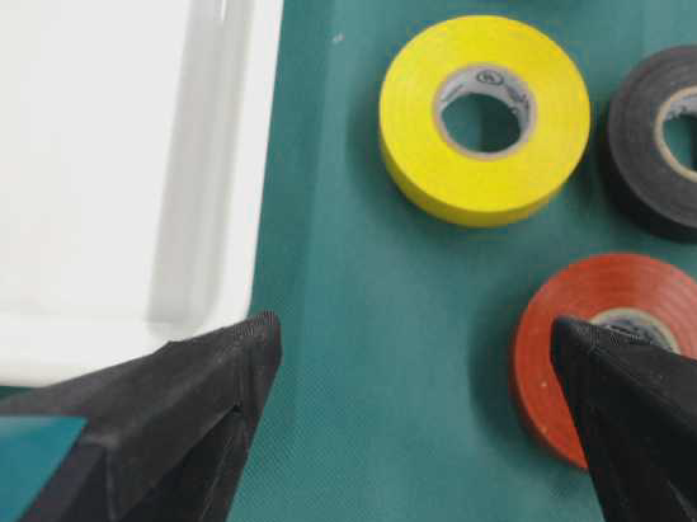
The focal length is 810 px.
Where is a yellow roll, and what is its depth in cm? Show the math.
Location: (498, 57)
Opposite edges: (380, 120), (589, 120)
Apparent size = 589 - 380 = 209 px
Physical size ≈ 7.4 cm
Distance = focal length · physical size / apparent size = 810 · 7.4 / 209 = 28.7 cm
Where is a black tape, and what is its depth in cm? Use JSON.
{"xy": [676, 206], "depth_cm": 28.1}
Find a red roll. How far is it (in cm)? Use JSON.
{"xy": [630, 292], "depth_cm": 27.2}
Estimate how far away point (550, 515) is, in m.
0.272
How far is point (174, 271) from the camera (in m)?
0.282
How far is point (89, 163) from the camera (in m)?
0.289
